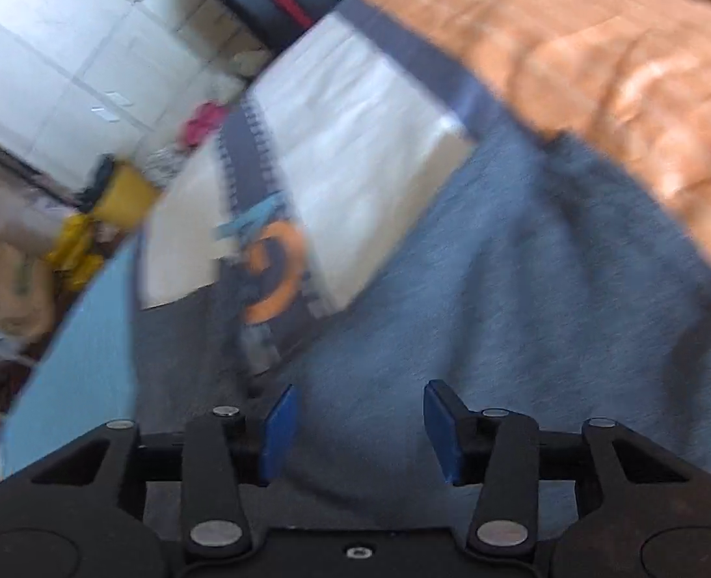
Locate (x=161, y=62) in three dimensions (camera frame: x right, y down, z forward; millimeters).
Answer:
(-700, -815, 1527)

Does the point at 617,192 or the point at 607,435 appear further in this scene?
the point at 617,192

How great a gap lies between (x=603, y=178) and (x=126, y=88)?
173.7 centimetres

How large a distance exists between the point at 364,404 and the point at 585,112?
0.629ft

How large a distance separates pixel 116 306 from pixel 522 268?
0.421 metres

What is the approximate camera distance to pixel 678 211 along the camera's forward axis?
183 mm

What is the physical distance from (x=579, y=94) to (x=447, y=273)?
0.424ft

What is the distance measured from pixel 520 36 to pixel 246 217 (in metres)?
0.244

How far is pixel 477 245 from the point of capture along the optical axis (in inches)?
9.13

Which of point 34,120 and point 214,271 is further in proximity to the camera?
point 34,120

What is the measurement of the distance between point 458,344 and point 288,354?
10.7 centimetres

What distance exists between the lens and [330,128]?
0.355 metres

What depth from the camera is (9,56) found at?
1.211 meters

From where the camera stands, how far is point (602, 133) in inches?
8.61

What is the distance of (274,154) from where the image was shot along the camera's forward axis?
390 mm

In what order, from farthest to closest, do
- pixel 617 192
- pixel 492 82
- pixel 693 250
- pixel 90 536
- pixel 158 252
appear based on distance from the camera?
pixel 158 252
pixel 492 82
pixel 617 192
pixel 693 250
pixel 90 536

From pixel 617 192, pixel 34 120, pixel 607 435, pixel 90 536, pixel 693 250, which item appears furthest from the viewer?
pixel 34 120

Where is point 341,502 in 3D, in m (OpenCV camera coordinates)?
(-0.007, 0.097, 0.208)

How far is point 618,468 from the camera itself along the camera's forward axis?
0.228ft

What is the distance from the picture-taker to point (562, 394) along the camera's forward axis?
177 mm

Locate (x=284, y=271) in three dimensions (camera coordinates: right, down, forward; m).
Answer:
(-0.046, -0.011, 0.315)

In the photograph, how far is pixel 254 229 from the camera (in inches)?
14.16
